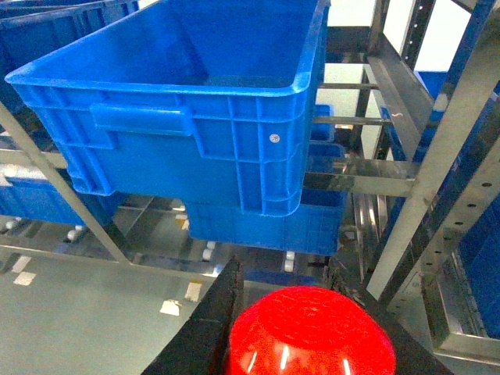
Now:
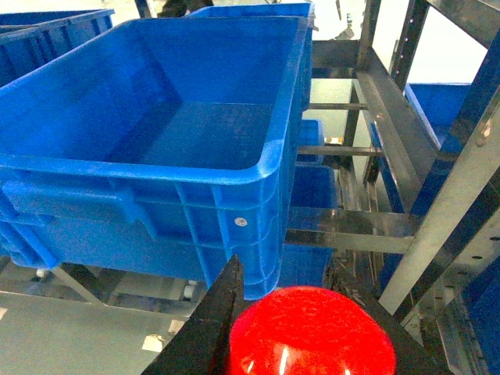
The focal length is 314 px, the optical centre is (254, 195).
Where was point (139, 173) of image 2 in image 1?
[200, 90]
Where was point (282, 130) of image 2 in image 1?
[309, 67]
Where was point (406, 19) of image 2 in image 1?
[417, 5]
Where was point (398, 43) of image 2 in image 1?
[406, 31]
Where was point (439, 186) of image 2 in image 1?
[436, 128]
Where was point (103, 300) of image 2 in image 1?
[129, 258]
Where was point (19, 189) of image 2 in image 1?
[102, 108]
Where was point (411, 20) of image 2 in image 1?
[420, 7]
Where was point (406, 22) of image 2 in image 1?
[415, 11]
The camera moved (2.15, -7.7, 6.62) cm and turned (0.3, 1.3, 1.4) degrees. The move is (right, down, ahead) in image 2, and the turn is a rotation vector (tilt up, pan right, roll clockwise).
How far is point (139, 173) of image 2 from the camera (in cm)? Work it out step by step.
In image 1: (200, 90)
Lens distortion: small
Without the rotation = (200, 90) rotated by (-0.3, -1.3, -1.4) degrees = (190, 93)
Shift in y = 93 - 173 = -80 px
Pixels from centre = 93 - 195 = -102 px
Depth = (focal length × move down - pixels from centre × move ahead) / shift = (314 × (-7.7) - (-102) × 6.62) / (-80) = (-2417.8 - (-675.24)) / (-80) = -1742.56 / (-80) = 21.8 cm
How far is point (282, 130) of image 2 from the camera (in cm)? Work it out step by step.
In image 1: (309, 67)
Lens distortion: small
Without the rotation = (309, 67) rotated by (-0.3, -1.3, -1.4) degrees = (298, 68)
Shift in y = 68 - 130 = -62 px
Pixels from centre = 68 - 195 = -127 px
Depth = (focal length × move down - pixels from centre × move ahead) / shift = (314 × (-7.7) - (-127) × 6.62) / (-62) = (-2417.8 - (-840.74)) / (-62) = -1577.06 / (-62) = 25.4 cm
